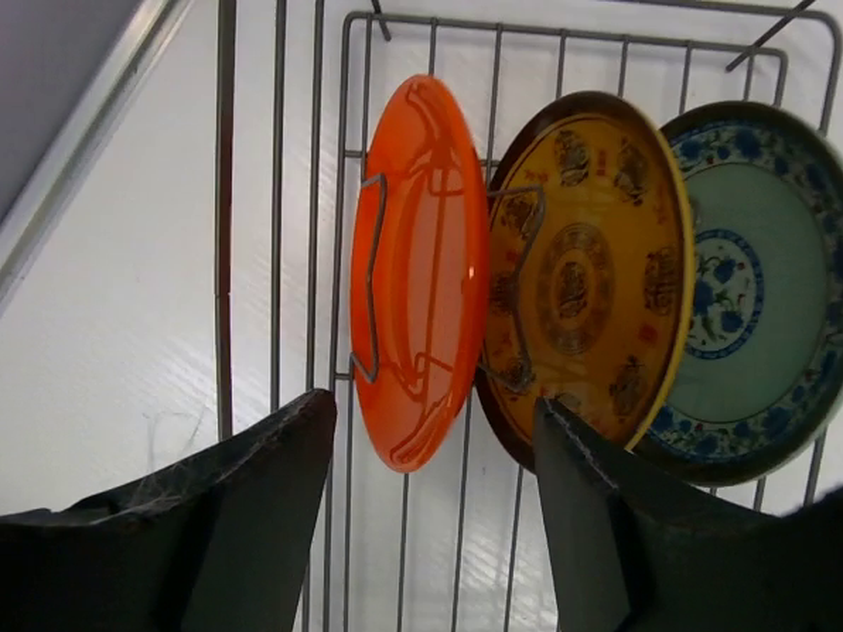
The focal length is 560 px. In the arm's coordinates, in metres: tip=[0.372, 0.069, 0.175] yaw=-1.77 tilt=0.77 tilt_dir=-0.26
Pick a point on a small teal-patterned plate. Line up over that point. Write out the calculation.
Small teal-patterned plate: pixel (778, 332)
Spot straight below the gripper: (427, 342)
Error right in the image: about 0.121 m
Error up in the image: about 0.016 m
Image right, in the arm's axes = (cos(yaw), sin(yaw)) = (cos(-1.77), sin(-1.77)) = (-0.198, -0.980)
Image up, in the arm's axes = (-sin(yaw), cos(yaw)) = (0.980, -0.198)
Move = error right * image right + error up * image up = 0.121 * (-0.198, -0.980) + 0.016 * (0.980, -0.198) = (-0.008, -0.122) m
Target = tip + move = (0.372, 0.069) + (-0.008, -0.122) = (0.364, -0.053) m
Length of the move = sqrt((-0.008)^2 + (-0.122)^2) = 0.122 m
Lined up to begin with (within 0.02 m)? 0.122 >= 0.02, so no
